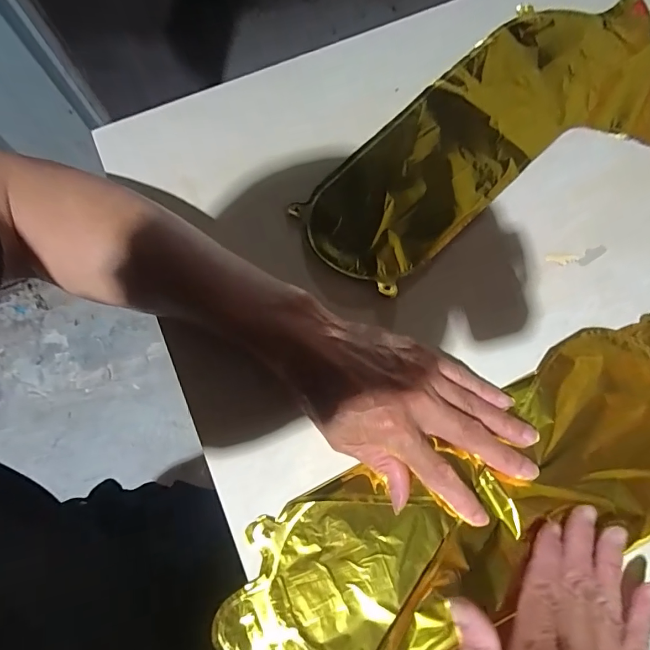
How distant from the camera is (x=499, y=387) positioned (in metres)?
0.302

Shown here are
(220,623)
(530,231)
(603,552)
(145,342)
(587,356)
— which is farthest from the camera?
(145,342)

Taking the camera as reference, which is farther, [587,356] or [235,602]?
[587,356]

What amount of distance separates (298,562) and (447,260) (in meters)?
0.253

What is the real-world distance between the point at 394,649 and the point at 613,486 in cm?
17.8

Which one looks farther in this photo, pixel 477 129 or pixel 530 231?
pixel 477 129

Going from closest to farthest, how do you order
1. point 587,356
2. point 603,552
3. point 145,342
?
point 603,552 < point 587,356 < point 145,342

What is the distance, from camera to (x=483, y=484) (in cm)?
27.5

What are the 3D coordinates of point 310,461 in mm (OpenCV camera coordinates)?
(-9, 100, 301)

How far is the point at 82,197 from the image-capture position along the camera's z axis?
0.320 meters

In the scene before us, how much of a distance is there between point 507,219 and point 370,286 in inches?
5.18

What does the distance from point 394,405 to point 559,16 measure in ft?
1.428

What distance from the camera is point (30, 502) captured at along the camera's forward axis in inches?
12.14

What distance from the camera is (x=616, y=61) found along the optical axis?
0.398 m

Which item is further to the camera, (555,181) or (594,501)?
(555,181)

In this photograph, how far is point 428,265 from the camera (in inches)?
13.60

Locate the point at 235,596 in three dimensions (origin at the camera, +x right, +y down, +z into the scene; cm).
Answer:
(-5.7, 17.6, 26.4)

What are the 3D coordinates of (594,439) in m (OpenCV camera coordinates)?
(0.190, 0.081, 0.274)

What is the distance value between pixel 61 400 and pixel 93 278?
3.582 feet

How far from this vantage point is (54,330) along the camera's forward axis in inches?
53.43

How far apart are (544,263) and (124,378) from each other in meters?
1.203

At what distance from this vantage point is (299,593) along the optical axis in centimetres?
26.4

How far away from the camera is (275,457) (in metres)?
0.305
